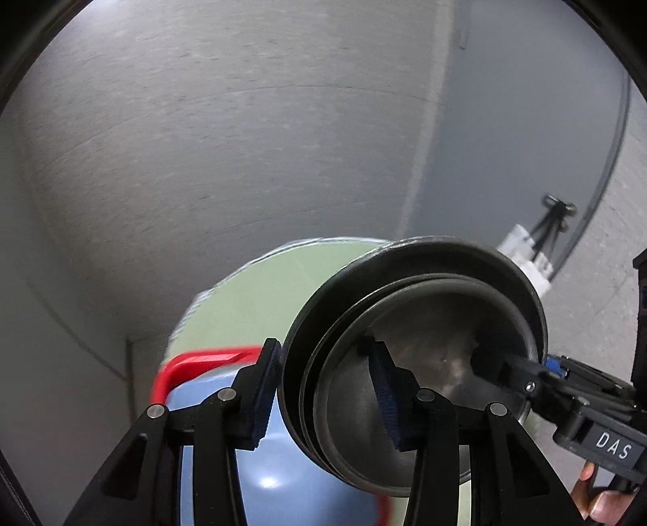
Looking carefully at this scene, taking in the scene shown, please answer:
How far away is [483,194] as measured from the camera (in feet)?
2.88

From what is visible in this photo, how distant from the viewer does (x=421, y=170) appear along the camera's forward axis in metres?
1.11

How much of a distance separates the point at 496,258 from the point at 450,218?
1188mm

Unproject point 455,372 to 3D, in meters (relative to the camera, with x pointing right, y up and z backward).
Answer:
(0.076, -0.052, -0.124)

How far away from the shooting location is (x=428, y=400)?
6.9 centimetres

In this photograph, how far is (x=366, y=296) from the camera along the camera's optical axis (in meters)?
0.11

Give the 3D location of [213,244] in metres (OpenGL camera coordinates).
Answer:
(-0.452, 0.155, -0.968)

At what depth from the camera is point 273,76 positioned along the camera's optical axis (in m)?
0.59

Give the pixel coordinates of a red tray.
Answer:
(201, 359)

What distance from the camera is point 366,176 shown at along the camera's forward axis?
3.397 ft

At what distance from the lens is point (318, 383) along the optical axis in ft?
0.37

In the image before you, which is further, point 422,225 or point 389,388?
point 422,225

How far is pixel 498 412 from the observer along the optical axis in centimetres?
6.0

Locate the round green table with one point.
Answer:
(251,299)

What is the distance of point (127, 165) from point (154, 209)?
20.6 cm

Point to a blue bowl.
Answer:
[275,477]

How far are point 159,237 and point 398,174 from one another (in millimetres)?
1086

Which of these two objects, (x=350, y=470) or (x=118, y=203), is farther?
(x=118, y=203)

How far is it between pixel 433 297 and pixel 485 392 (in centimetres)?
7.1

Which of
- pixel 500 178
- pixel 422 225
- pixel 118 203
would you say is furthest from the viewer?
pixel 422 225
